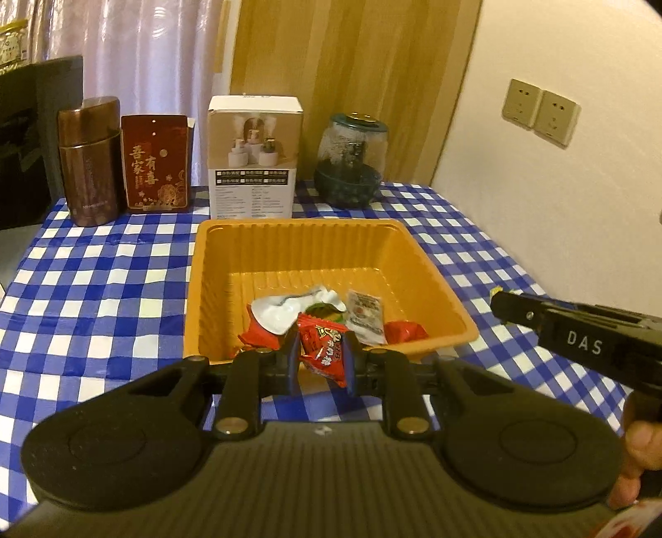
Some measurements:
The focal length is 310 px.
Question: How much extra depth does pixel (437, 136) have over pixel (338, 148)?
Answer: 16.9 centimeters

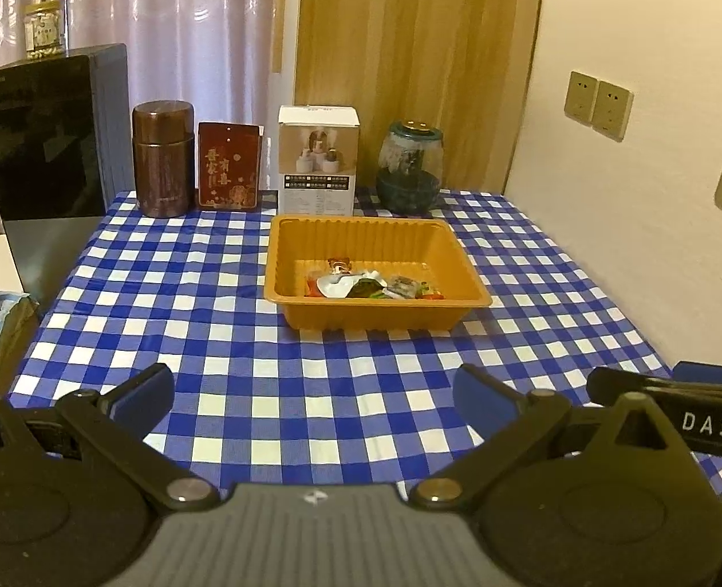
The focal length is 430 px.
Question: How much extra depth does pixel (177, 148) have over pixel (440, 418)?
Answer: 20.9 centimeters

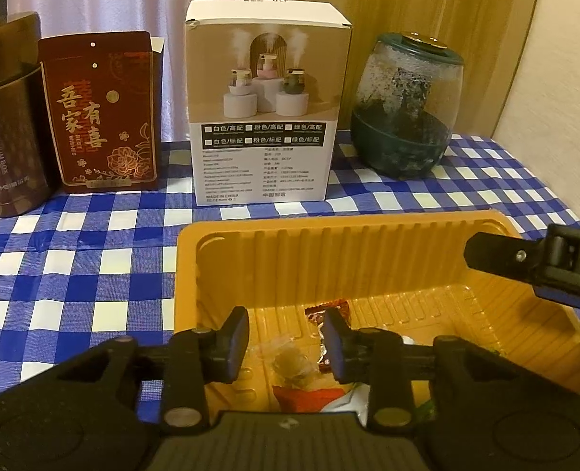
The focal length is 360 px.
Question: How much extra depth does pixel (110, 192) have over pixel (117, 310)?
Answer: 9.8 centimeters

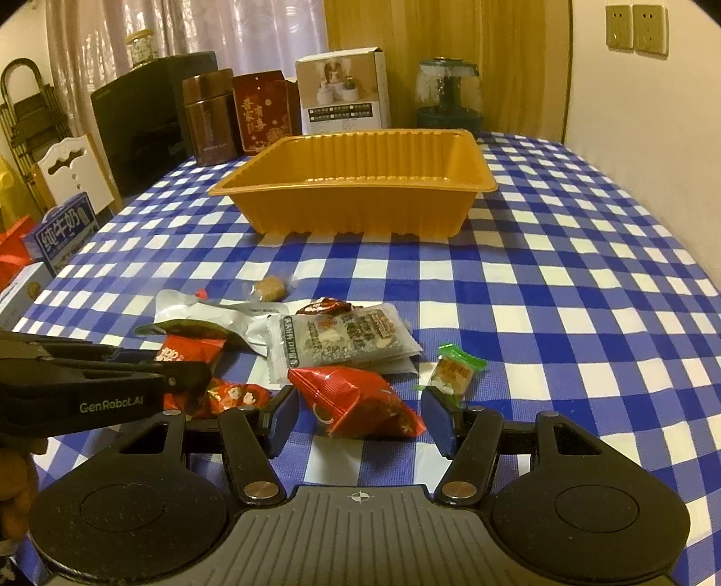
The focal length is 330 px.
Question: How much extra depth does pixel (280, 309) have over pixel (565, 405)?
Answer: 7.8 centimeters

